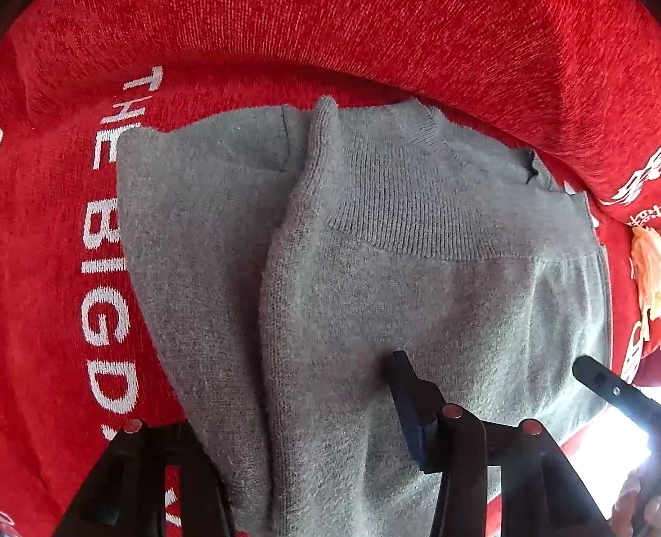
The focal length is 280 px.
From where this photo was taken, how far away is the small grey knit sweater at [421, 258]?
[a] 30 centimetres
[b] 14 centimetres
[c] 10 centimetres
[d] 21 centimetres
[b] 14 centimetres

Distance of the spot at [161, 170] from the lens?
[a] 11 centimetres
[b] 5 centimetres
[a] 11 centimetres

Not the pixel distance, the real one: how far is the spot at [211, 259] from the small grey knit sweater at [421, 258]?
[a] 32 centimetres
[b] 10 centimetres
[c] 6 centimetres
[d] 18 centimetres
[b] 10 centimetres

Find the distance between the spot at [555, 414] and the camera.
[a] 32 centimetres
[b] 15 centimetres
[b] 15 centimetres

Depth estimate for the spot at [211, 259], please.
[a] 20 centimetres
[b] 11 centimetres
[b] 11 centimetres

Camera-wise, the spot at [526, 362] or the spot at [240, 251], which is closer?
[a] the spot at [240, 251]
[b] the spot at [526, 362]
[a] the spot at [240, 251]

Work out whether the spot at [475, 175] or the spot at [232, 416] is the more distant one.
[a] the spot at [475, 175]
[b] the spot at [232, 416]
[a] the spot at [475, 175]

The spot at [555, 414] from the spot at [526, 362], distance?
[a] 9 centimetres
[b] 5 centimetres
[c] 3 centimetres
[a] 9 centimetres

